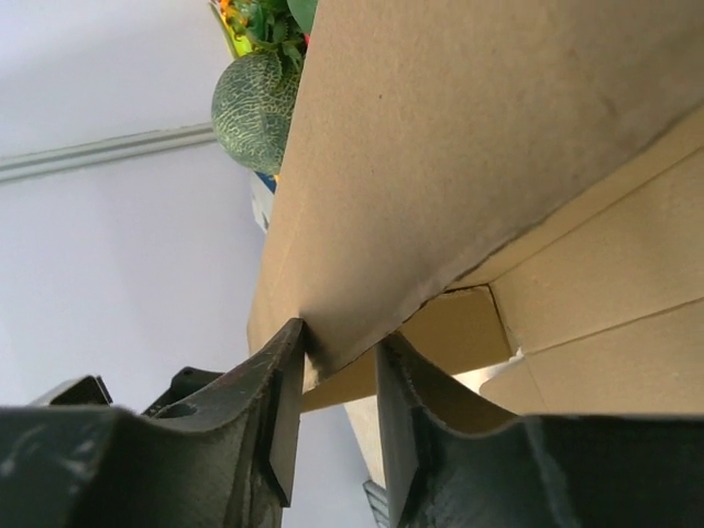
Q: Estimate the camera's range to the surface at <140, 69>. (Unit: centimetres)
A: 59.6 centimetres.
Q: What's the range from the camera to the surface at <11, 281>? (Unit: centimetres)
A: 67.3 centimetres.
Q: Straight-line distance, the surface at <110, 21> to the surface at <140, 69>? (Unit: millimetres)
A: 99 millimetres.
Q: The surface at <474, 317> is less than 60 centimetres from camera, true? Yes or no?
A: Yes.
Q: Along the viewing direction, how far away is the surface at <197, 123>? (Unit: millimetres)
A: 798 millimetres.
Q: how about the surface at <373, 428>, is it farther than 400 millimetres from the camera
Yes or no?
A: Yes.
